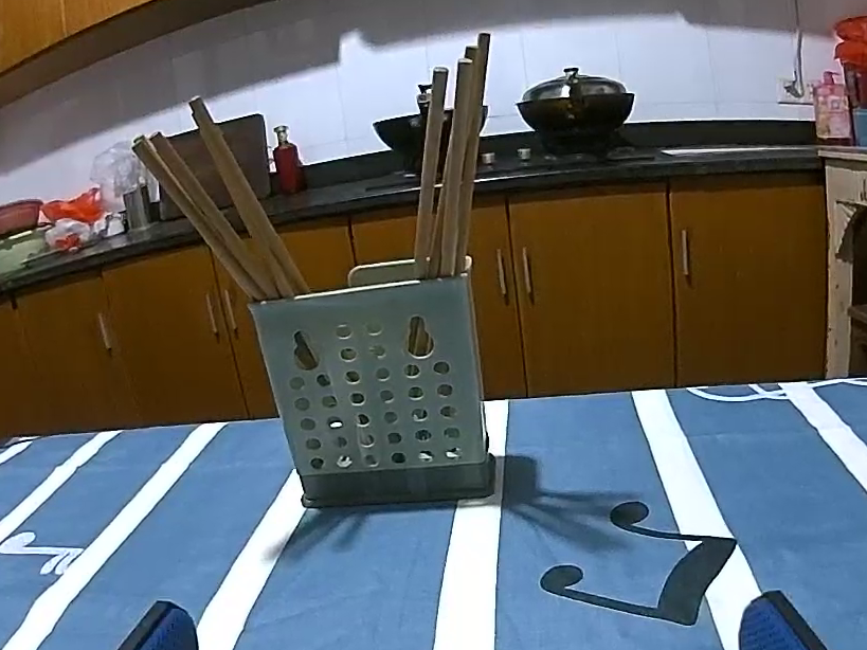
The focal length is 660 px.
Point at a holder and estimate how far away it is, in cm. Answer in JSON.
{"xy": [374, 371], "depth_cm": 38.5}
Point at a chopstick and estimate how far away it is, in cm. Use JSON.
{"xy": [273, 255], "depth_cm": 35.5}
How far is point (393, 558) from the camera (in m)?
0.36
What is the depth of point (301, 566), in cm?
36.5
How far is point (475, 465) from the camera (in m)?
0.41
